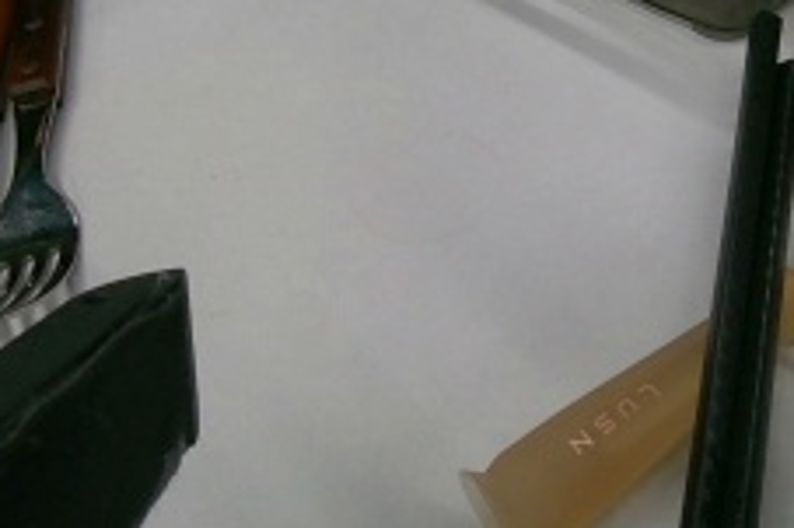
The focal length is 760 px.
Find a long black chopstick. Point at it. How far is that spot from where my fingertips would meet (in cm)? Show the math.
Where the fingertips would meet: at (539, 282), depth ≈ 11.2 cm
Long black chopstick: at (729, 442), depth ≈ 12.7 cm
Ahead = object depth − fingertip depth = 12.7 − 11.2 = 1.5 cm
Right of the fingertips ≈ 3.3 cm
Down from the fingertips ≈ 2.8 cm
Straight-line distance = √(ahead² + right² + down²) = √(1.5² + 3.3² + 2.8²) = 4.6 cm
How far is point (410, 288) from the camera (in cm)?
17.2
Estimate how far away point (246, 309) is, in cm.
17.3
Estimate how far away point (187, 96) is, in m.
0.231
